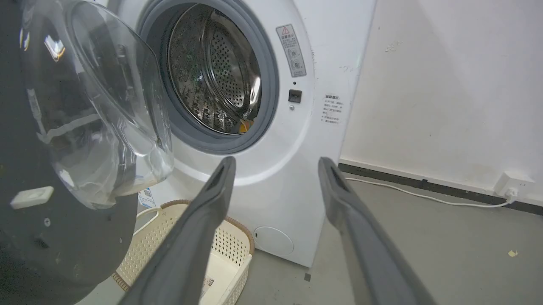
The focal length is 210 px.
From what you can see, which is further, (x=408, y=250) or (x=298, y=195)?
(x=408, y=250)

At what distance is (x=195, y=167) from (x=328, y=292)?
0.485 m

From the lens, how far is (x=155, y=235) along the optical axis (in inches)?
22.21

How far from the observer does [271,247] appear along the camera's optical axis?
1.885ft

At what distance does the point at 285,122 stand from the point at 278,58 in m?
0.115

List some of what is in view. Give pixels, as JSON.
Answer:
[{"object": "washing machine door", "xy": [84, 127]}]

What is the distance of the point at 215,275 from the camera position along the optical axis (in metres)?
0.562

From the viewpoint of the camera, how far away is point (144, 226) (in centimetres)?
52.9

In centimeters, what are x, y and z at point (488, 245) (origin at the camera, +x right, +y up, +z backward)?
(74.0, -31.9, -65.5)

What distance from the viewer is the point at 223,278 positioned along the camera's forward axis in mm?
555

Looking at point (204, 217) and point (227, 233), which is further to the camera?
point (227, 233)

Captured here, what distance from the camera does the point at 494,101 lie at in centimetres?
67.0

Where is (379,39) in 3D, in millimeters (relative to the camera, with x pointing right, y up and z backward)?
(382, 391, -711)

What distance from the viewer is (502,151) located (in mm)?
729

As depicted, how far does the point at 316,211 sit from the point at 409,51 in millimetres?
652

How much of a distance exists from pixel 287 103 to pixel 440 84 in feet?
2.185

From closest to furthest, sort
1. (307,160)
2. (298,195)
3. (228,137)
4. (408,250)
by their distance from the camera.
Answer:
(307,160) < (298,195) < (228,137) < (408,250)

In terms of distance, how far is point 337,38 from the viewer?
11.48 inches
